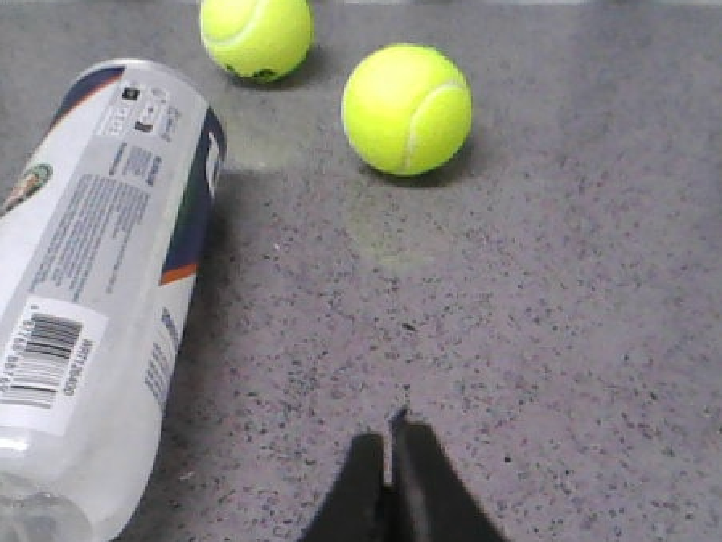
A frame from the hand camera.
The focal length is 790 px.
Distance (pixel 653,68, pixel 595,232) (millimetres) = 201
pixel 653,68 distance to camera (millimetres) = 523
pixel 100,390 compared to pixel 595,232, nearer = pixel 100,390
